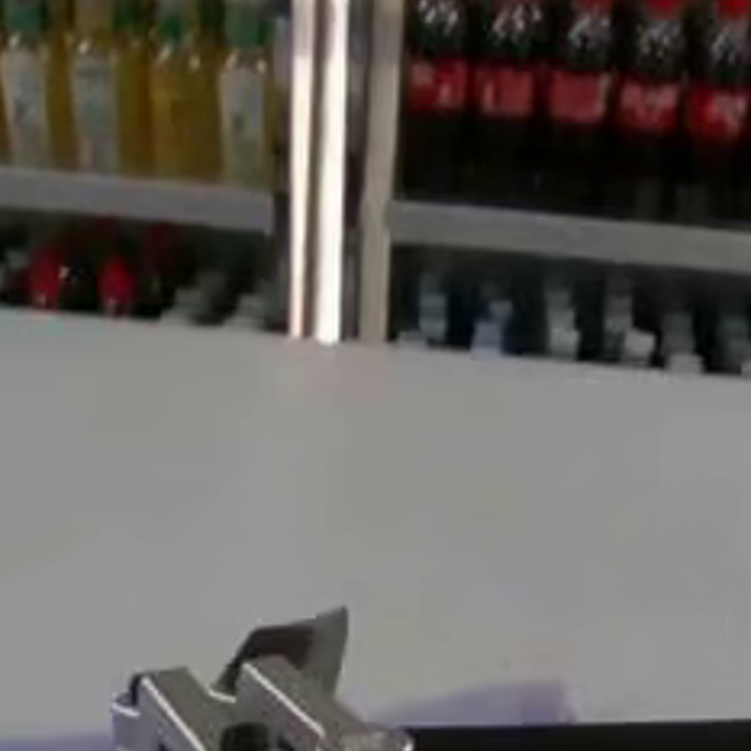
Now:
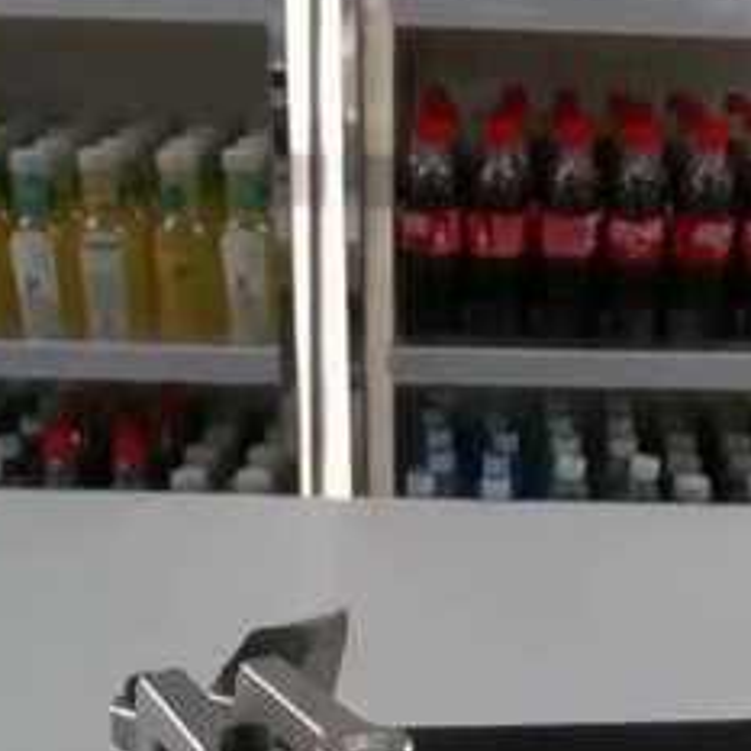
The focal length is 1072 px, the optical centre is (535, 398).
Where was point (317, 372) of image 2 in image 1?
[312, 223]
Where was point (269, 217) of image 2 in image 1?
[269, 56]
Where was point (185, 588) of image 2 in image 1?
[154, 417]
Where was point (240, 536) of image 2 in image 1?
[214, 371]
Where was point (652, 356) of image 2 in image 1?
[656, 231]
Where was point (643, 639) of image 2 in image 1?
[615, 501]
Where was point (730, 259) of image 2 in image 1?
[742, 136]
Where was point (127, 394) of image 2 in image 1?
[116, 232]
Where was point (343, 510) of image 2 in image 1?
[322, 353]
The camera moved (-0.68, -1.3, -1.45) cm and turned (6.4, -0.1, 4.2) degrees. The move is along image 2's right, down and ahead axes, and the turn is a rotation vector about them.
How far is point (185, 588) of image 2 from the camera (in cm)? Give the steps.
Same point in image 1: (154, 417)
Lens distortion: small
Without the rotation = (154, 417) rotated by (-6.4, 0.1, -4.2) degrees = (159, 566)
Parallax in x = 159 − 185 = -26 px
Pixels from centre = 159 − 535 = -376 px
Depth = (focal length × move right − pixels from centre × move ahead) / parallax = (1072 × (-0.68) − (-376) × (-1.45)) / (-26) = (-728.96 − 545.2) / (-26) = -1274.16 / (-26) = 49.0 cm
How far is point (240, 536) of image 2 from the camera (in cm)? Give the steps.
Same point in image 1: (214, 371)
Lens distortion: small
Without the rotation = (214, 371) rotated by (-6.4, 0.1, -4.2) degrees = (218, 515)
Parallax in x = 218 − 240 = -22 px
Pixels from centre = 218 − 535 = -317 px
Depth = (focal length × move right − pixels from centre × move ahead) / parallax = (1072 × (-0.68) − (-317) × (-1.45)) / (-22) = (-728.96 − 459.65) / (-22) = -1188.61 / (-22) = 54.0 cm
